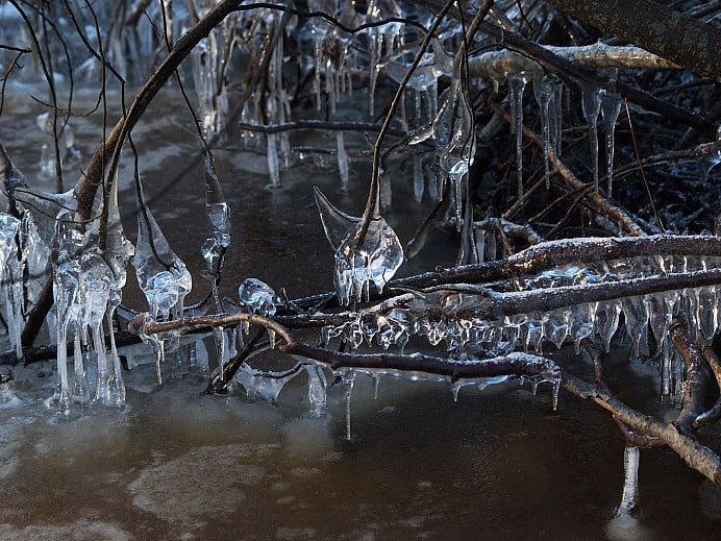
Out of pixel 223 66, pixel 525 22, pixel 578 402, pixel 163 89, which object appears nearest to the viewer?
pixel 578 402

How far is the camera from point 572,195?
4.59 meters

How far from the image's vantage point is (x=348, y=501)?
3094 millimetres

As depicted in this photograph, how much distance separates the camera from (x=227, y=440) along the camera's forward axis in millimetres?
3456

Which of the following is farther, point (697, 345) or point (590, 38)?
point (590, 38)

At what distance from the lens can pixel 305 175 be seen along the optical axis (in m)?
6.31

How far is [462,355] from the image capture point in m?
3.79

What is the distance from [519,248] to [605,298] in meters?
1.95

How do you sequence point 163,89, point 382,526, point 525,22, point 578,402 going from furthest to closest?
point 163,89 > point 525,22 > point 578,402 > point 382,526

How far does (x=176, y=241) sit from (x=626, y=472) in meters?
2.91

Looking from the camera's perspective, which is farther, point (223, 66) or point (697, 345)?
point (223, 66)

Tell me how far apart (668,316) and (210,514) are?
1.41 metres

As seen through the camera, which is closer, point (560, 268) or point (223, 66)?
point (560, 268)

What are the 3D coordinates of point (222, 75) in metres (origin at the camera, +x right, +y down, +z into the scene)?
(-0.81, -1.14, 6.33)

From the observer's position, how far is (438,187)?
523 cm

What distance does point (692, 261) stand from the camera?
10.1 feet

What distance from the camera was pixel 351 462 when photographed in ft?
10.9

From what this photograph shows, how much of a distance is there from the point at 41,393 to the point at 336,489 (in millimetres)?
1230

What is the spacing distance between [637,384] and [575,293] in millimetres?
1044

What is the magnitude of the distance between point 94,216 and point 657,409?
2052mm

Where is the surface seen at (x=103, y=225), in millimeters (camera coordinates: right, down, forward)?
(-838, -146, 3529)

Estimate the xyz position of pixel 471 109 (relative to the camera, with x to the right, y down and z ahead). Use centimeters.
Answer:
(33, -47, 319)

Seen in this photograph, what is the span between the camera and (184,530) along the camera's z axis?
9.68 ft
